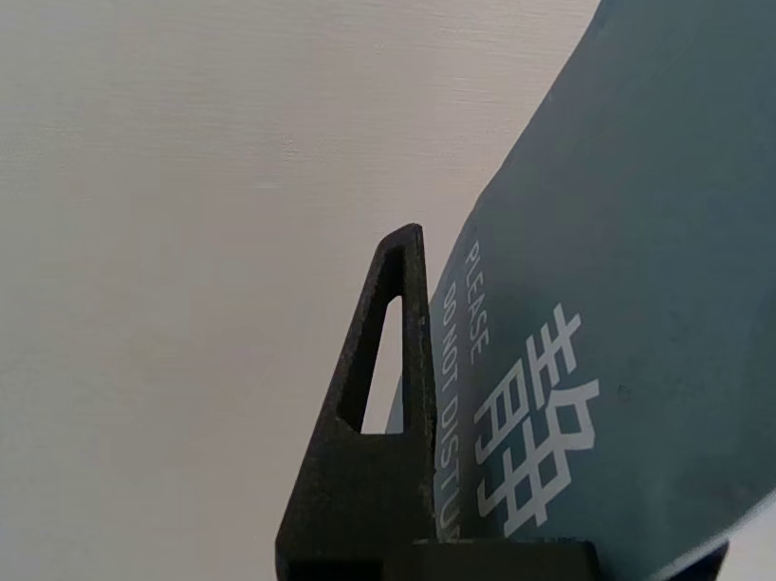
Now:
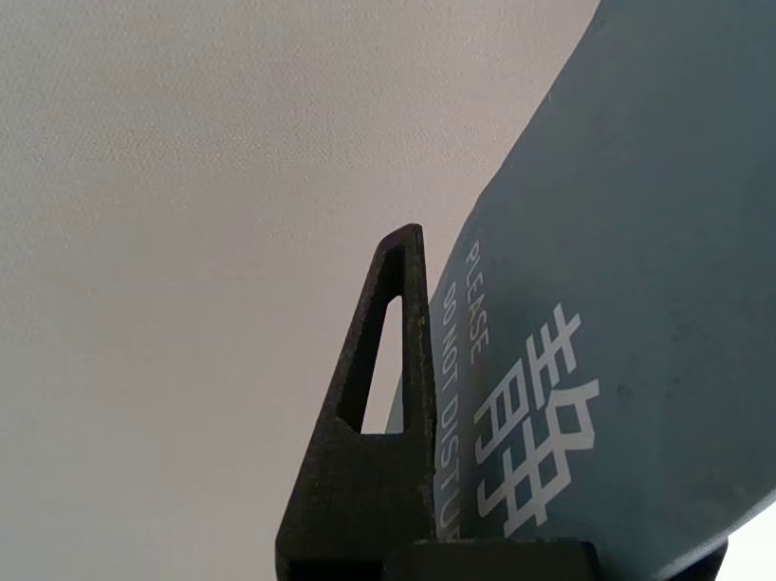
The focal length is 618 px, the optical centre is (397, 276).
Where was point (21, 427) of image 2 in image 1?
[231, 513]
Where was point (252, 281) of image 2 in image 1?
hidden
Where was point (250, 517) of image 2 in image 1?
out of view
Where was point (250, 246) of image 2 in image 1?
hidden
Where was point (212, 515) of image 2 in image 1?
out of view
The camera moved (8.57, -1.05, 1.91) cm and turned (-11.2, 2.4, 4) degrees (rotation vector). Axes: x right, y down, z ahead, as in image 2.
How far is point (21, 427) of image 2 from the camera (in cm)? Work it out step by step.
Match in image 1: (231, 513)
Lens distortion: small
With the camera's turn undone = (231, 513) rotated by (11.2, -2.4, -4) degrees = (225, 396)
Parallax in x = 225 − 21 = 204 px
Pixels from centre = 225 − 397 = -172 px
Depth = (focal length × move right − pixels from centre × move ahead) ÷ parallax = (618 × 8.57 − (-172) × 1.91) ÷ 204 = (5296.26 − (-328.52)) ÷ 204 = 5624.78 ÷ 204 = 27.6 cm
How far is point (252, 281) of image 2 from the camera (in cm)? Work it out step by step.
Match in image 1: hidden, so can't triangulate
Depth by eye ≈ 24.9 cm
